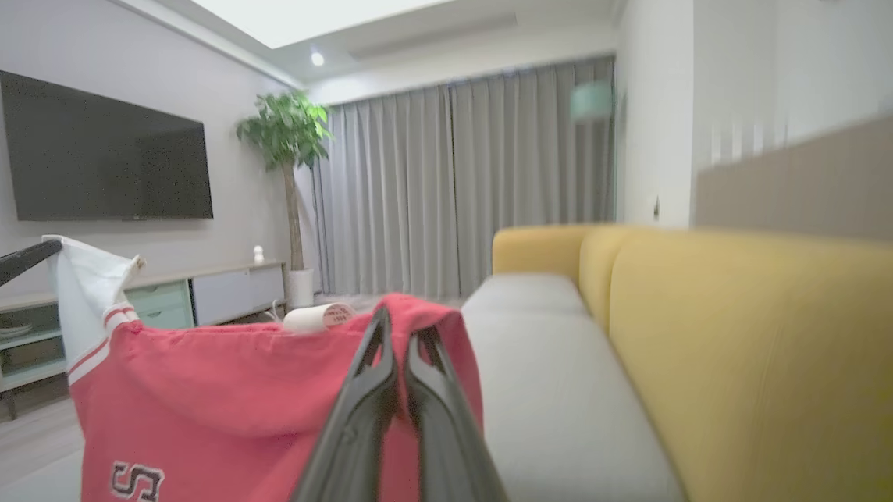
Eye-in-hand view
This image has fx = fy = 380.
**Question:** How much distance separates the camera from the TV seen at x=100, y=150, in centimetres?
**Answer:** The TV seen at x=100, y=150 lies at roughly 213.6 centimetres from the camera.

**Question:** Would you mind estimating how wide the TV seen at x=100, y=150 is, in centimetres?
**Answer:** Measured across, the TV seen at x=100, y=150 comes to 71.3 centimetres.

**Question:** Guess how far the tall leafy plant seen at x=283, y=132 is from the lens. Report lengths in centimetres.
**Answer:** The camera sees the tall leafy plant seen at x=283, y=132 at a depth of 329.4 centimetres.

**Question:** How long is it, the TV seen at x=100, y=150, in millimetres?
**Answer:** The longest side of the TV seen at x=100, y=150 is approximately 1178 millimetres.

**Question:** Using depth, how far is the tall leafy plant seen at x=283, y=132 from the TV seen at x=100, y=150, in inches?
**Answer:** The tall leafy plant seen at x=283, y=132 and the TV seen at x=100, y=150 are 57.8 inches apart.

